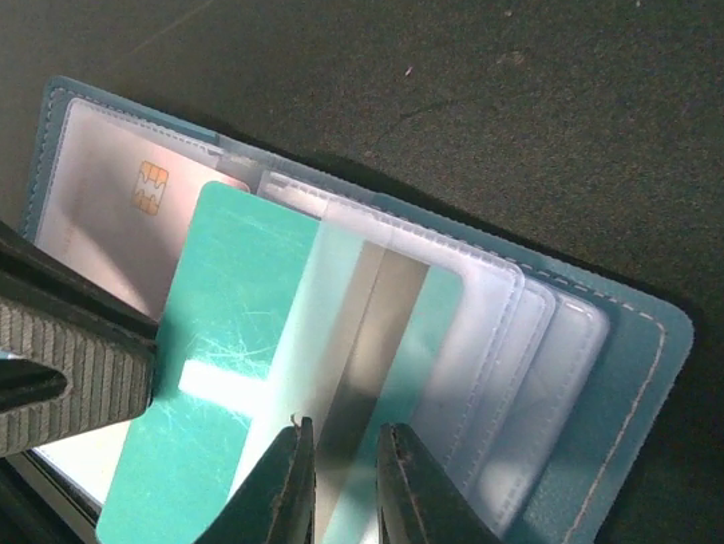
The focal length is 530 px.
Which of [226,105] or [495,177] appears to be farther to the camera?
[226,105]

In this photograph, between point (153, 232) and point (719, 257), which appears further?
point (153, 232)

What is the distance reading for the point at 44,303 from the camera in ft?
0.302

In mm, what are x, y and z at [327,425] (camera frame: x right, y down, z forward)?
(-7, 29, 97)

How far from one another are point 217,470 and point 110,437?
40 millimetres

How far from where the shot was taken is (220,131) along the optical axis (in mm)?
125

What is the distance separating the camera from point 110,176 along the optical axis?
12.4 cm

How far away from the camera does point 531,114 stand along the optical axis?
93 millimetres

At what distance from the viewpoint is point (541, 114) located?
9.3cm

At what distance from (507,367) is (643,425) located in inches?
0.87

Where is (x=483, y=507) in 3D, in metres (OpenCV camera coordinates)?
(0.021, 0.041, 0.092)

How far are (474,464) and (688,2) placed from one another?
81 millimetres

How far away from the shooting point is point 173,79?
0.432 feet

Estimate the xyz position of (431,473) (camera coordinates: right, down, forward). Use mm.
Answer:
(10, 28, 73)

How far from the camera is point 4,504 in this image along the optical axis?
6.77 inches

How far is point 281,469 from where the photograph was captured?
2.90 inches

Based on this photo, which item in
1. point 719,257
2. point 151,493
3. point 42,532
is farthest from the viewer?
point 42,532

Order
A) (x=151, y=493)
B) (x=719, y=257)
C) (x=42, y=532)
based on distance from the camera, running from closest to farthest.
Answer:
(x=719, y=257)
(x=151, y=493)
(x=42, y=532)

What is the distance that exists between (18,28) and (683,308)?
7.83 inches

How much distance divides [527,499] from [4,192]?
178 mm

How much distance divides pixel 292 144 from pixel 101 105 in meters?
0.051

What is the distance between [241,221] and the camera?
101 millimetres
